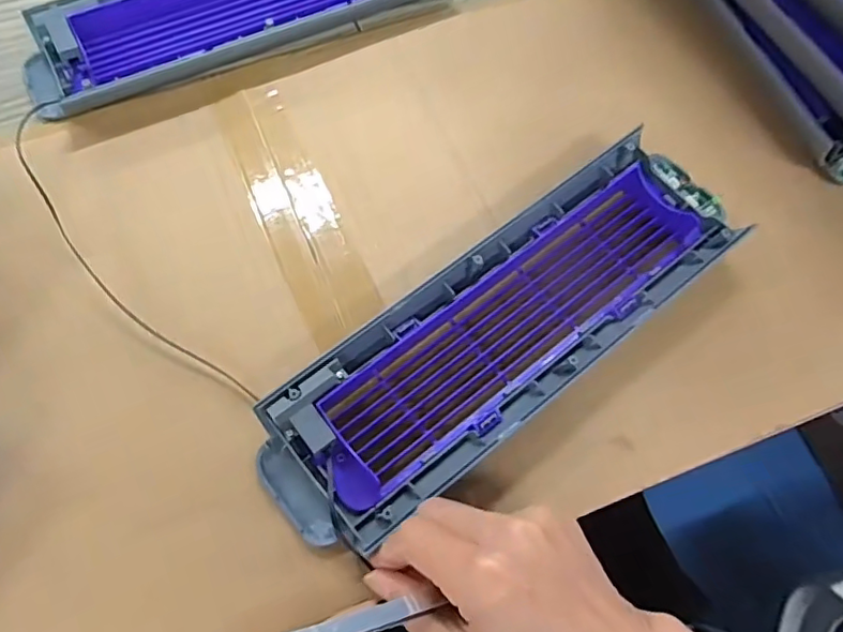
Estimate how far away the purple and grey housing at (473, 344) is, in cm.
31.3
